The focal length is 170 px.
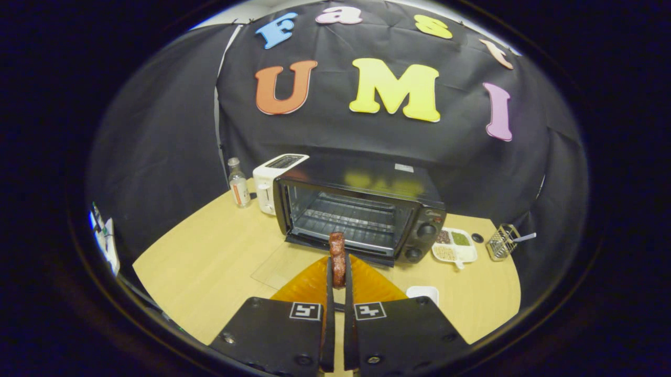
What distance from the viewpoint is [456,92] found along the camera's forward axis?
0.432 meters

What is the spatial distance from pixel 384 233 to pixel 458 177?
0.471 m

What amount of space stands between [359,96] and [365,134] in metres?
0.186

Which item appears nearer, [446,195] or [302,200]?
[302,200]

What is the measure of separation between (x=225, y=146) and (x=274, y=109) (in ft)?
1.356

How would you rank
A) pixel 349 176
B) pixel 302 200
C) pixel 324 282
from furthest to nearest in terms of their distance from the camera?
pixel 302 200
pixel 349 176
pixel 324 282

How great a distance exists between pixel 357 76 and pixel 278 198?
1.968 ft

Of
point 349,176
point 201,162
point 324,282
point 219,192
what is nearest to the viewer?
point 324,282

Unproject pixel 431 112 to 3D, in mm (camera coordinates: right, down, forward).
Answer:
(351, -350, 512)

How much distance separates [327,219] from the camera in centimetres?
44.6

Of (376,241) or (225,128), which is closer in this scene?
(376,241)

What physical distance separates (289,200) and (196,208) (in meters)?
0.811

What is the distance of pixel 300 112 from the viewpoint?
629mm

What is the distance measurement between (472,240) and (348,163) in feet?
1.527

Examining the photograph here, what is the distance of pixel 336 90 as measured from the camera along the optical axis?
559 millimetres

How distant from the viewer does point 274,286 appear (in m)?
0.281

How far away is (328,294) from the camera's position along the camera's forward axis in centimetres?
8.1

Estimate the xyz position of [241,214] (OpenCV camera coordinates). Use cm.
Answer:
(-33.9, 9.2, 50.6)

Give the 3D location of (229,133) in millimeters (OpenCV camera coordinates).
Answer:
(-612, -369, 732)

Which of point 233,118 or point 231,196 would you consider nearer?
point 231,196

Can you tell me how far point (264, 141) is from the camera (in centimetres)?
71.6

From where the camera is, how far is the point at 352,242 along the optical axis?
0.380 m

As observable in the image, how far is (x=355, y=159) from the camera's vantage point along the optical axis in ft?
1.515
